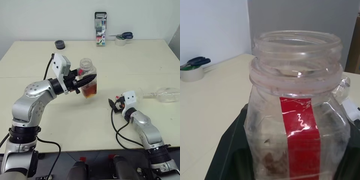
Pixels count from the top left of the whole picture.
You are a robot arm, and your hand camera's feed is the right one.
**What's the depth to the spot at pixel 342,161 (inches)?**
2.5 inches from the camera.

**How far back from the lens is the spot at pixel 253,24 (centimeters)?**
84.3 centimeters from the camera.

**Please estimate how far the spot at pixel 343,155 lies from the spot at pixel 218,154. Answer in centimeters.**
Best guess: 5.3 centimeters.

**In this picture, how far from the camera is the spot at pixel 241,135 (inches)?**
2.6 inches.

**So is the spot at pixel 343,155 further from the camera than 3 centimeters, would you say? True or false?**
True.

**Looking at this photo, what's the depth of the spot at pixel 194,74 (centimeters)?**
Roughly 55.7 centimeters from the viewpoint.

